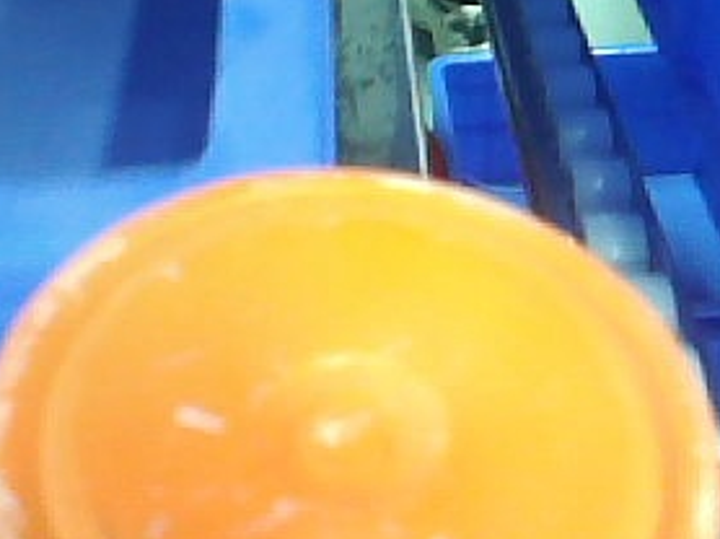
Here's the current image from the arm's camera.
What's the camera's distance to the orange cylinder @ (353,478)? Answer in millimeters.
80
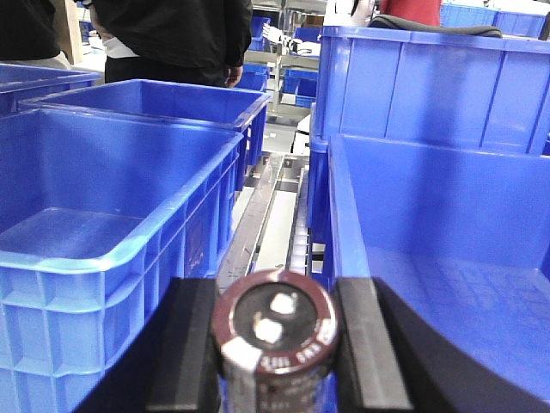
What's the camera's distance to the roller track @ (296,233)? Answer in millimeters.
688
